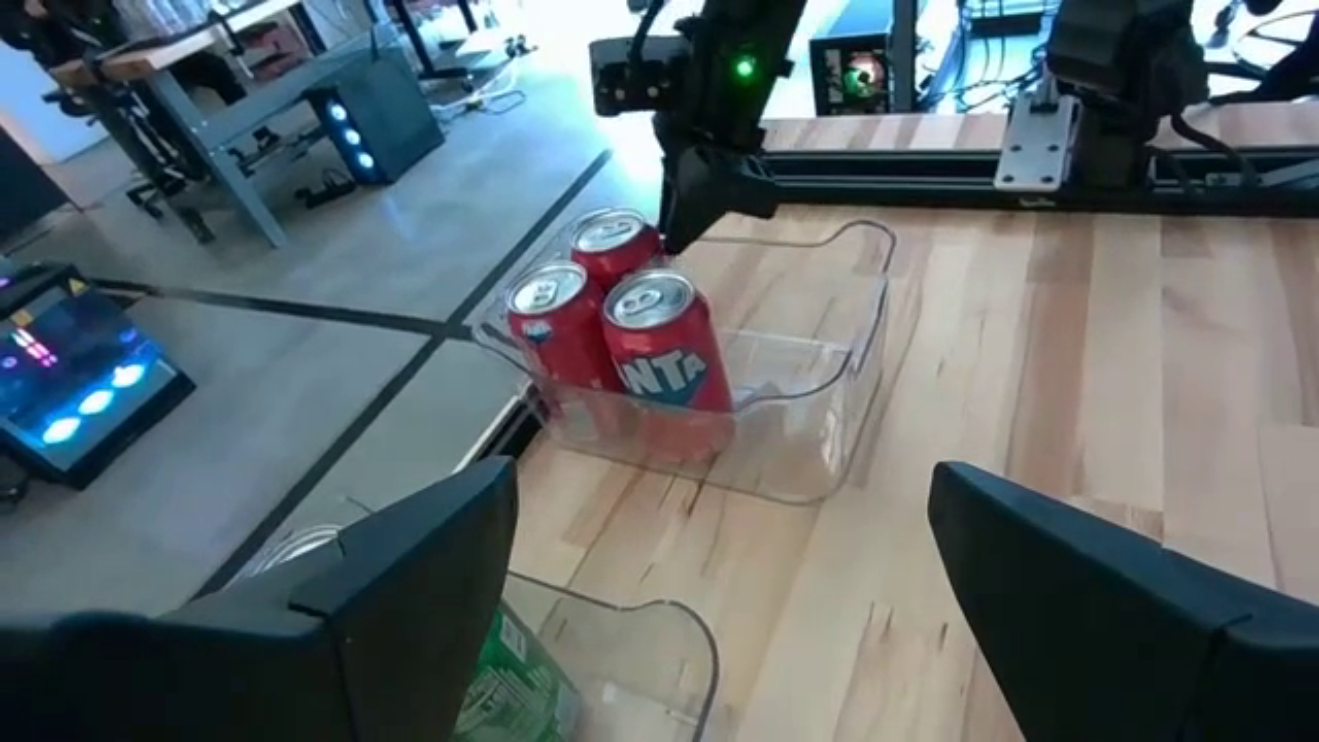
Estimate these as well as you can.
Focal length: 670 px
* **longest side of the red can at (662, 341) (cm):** 12.2
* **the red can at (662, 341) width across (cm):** 6.1
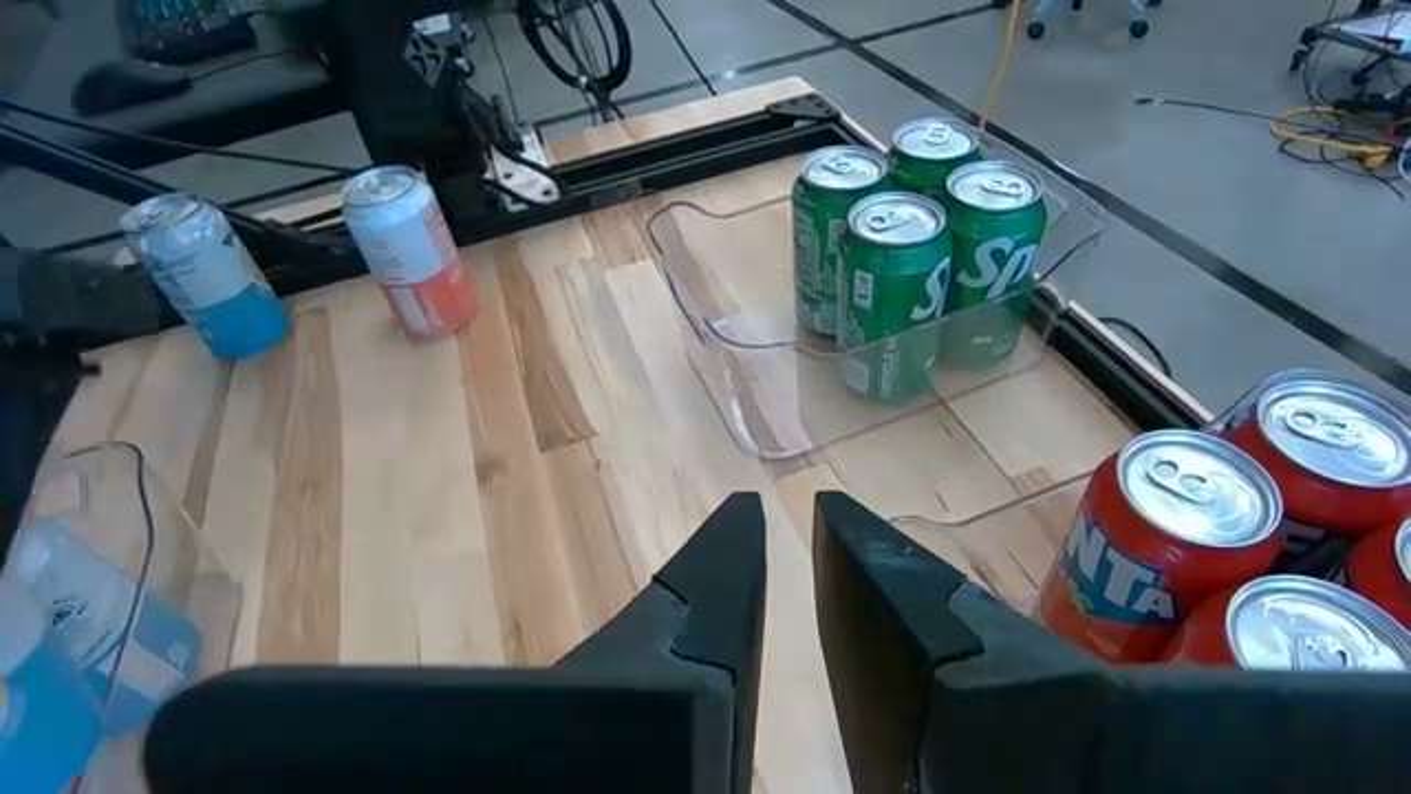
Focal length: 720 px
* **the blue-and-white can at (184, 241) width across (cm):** 6.2
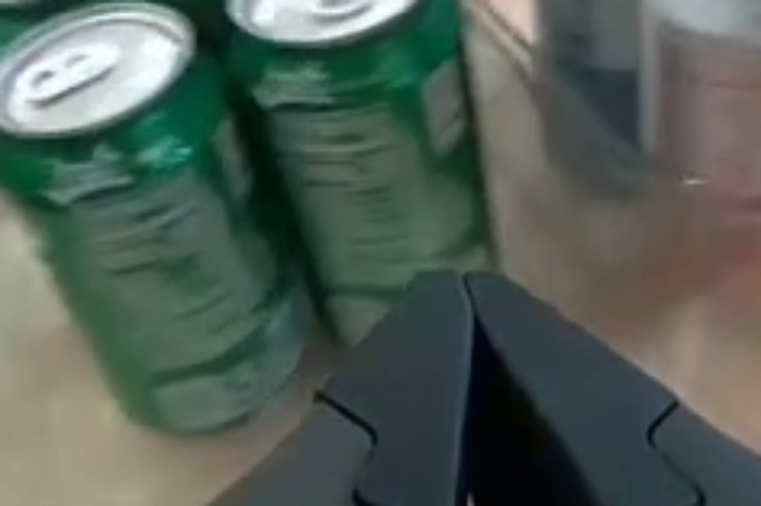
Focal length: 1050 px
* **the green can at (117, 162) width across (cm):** 5.9
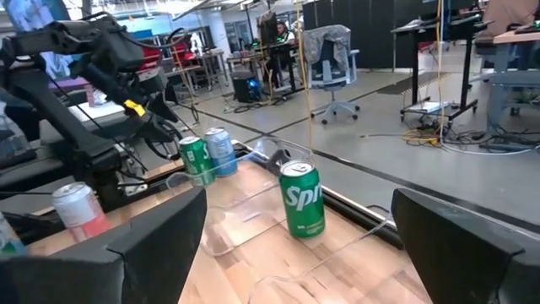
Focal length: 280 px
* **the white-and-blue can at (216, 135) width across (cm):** 6.1
